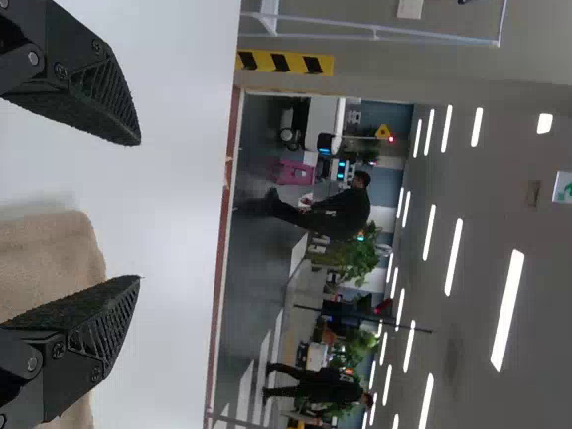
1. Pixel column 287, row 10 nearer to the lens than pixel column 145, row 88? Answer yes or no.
no
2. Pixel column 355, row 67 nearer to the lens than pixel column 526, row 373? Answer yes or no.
yes
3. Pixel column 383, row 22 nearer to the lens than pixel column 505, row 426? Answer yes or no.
yes
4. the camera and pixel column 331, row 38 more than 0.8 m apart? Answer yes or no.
yes
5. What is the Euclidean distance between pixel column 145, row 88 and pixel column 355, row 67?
1.90 m
